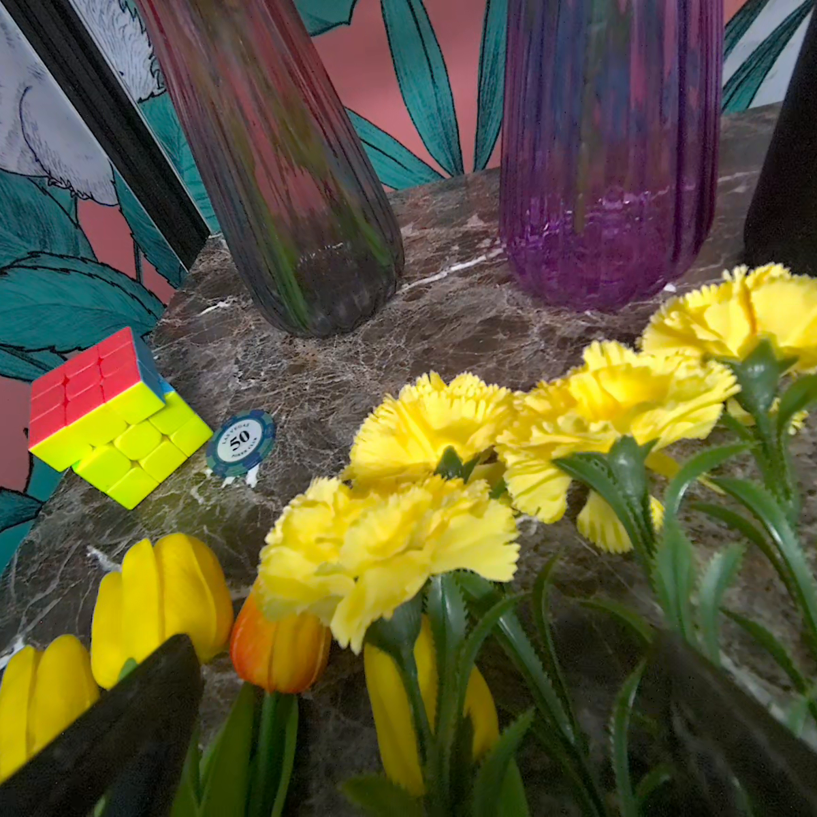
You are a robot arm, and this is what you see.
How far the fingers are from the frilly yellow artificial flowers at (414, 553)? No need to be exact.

around 2 centimetres

